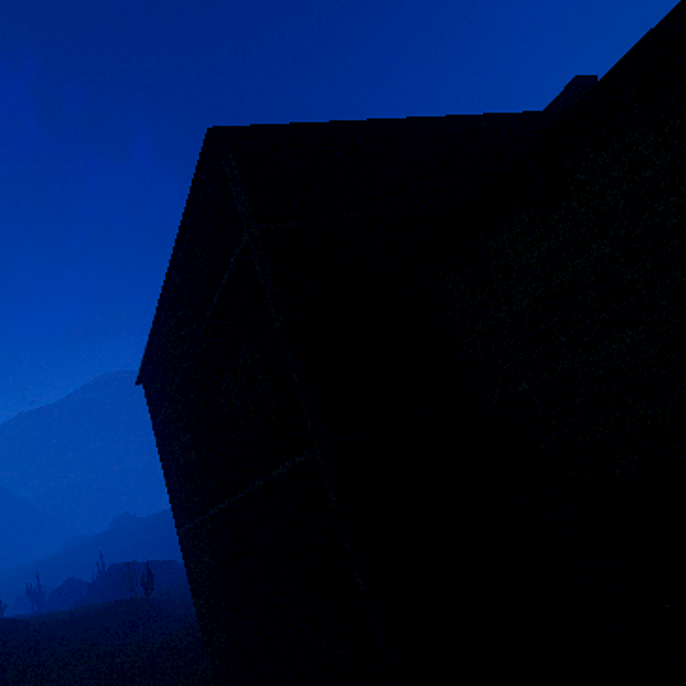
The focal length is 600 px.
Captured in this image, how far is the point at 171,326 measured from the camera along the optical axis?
1798 cm

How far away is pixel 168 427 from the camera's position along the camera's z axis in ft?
70.8

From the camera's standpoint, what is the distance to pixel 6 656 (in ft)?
115

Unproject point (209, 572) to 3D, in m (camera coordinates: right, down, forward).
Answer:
(-4.20, 6.93, 19.56)

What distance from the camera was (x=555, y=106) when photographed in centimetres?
1805

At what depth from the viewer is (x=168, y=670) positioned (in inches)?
1106

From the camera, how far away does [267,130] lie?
11384 mm

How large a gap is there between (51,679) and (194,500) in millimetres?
15432

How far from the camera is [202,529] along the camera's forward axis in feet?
63.6

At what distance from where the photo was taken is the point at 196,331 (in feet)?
50.8

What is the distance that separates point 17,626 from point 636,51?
168 feet

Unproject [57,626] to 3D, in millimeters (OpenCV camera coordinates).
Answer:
(-19796, 19121, 43479)

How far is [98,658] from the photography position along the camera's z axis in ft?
106

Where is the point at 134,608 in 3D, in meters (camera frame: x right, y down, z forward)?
(-15.76, 19.38, 47.34)
